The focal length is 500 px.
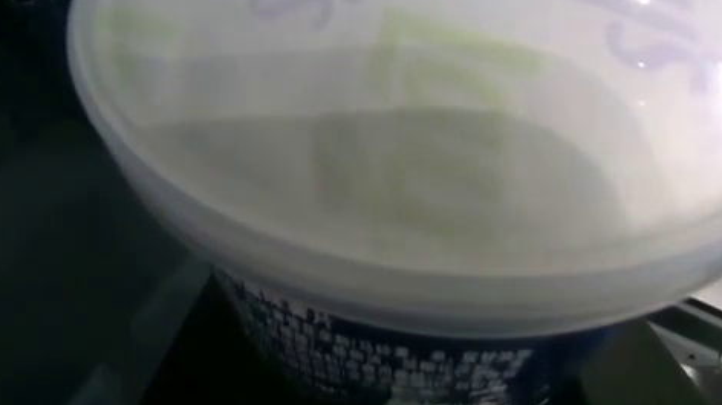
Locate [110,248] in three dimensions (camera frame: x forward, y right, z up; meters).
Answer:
(0.311, -0.156, -0.029)

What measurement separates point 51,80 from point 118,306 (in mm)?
179

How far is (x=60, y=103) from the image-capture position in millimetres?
364

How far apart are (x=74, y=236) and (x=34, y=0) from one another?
140 millimetres

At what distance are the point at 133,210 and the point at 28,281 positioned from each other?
7.2 centimetres

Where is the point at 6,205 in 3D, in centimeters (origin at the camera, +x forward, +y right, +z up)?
(32.2, -23.1, -0.2)

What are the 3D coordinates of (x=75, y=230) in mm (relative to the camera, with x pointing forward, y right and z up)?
(316, -182, -18)

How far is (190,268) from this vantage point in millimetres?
307

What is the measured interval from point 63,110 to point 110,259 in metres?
0.137

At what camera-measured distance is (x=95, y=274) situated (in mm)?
302

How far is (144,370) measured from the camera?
0.888 feet

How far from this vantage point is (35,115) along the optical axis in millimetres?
350

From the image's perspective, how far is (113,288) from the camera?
0.975 ft

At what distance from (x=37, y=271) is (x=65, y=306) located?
1.26 inches

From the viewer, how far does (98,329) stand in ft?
0.930

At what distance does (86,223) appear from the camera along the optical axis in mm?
319

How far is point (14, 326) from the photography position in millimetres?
282
